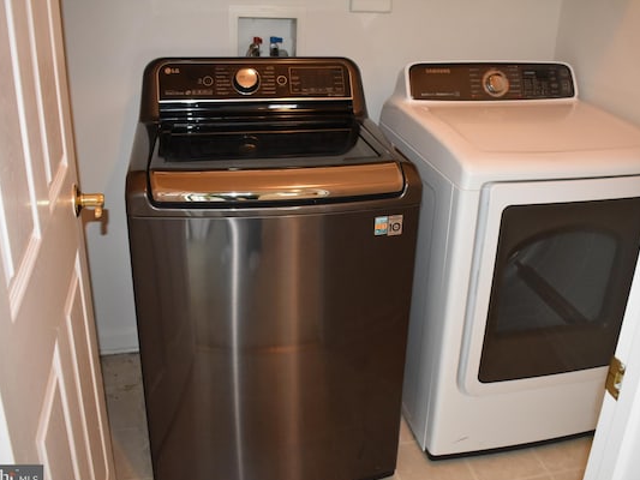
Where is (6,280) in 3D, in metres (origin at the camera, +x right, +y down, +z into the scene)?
(-0.35, 0.05, 0.76)

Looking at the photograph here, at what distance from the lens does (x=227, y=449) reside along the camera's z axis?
1705 mm

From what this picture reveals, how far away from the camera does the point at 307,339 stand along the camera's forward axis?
159cm

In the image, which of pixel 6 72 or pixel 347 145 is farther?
pixel 347 145

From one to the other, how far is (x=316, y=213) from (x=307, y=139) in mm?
355

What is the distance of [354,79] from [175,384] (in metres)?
0.97

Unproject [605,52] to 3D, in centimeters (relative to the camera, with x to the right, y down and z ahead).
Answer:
(88, -58, 202)

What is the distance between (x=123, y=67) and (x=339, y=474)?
1318 mm

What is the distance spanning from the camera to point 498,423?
191 centimetres

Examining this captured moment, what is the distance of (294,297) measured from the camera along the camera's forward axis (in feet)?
5.03

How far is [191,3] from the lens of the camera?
1.93 metres

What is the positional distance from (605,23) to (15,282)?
1.87 meters

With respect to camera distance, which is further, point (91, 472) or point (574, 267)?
point (574, 267)

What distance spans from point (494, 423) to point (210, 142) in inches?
43.9

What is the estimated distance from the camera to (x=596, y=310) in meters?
1.81

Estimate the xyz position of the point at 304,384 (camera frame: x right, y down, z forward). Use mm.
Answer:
(-38, 360, 1660)

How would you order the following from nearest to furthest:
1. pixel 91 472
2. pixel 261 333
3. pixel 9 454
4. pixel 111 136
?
pixel 9 454 < pixel 91 472 < pixel 261 333 < pixel 111 136

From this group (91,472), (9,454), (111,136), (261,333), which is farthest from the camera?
(111,136)

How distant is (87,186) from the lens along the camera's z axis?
83.2 inches

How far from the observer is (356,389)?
171 cm

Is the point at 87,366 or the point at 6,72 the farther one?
the point at 87,366

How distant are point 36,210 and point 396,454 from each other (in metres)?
1.28

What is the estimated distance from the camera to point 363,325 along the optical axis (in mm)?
1625
